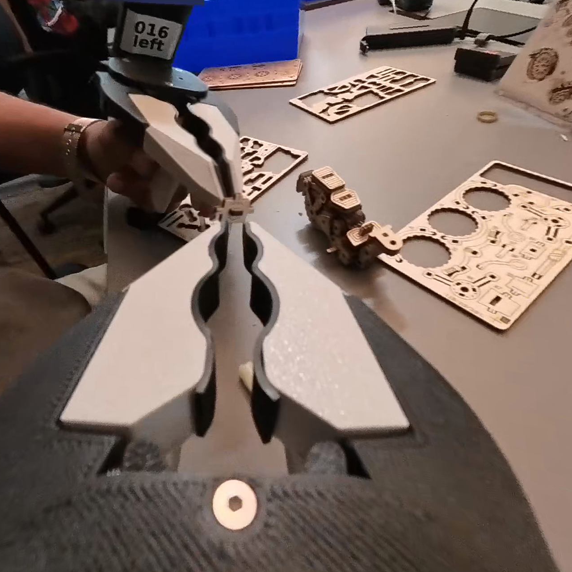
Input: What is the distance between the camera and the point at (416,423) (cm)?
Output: 7.1 cm
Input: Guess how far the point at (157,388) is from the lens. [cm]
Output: 6.9 cm
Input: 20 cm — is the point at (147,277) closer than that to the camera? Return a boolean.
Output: true
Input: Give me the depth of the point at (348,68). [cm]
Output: 53.3 cm
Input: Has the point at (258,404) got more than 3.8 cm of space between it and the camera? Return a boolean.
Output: true
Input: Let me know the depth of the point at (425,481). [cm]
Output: 6.3 cm
